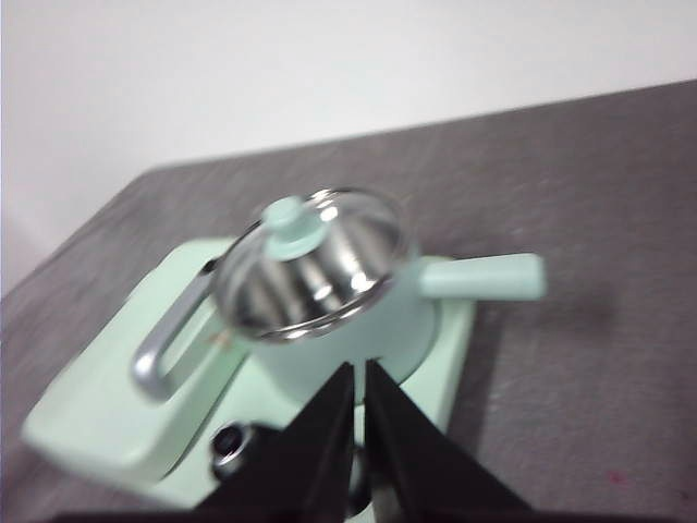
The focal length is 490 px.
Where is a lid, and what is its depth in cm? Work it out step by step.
Pixel: (320, 255)
Opposite edges: (223, 315), (396, 207)
Apparent span = sqrt((396 - 223)**2 + (315 - 207)**2) = 204 px
True span ~ 14.9 cm
Depth = focal length * true span / apparent span = 490 * 14.9 / 204 = 35.8 cm
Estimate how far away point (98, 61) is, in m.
0.920
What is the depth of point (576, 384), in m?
0.370
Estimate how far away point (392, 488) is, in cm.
8.2
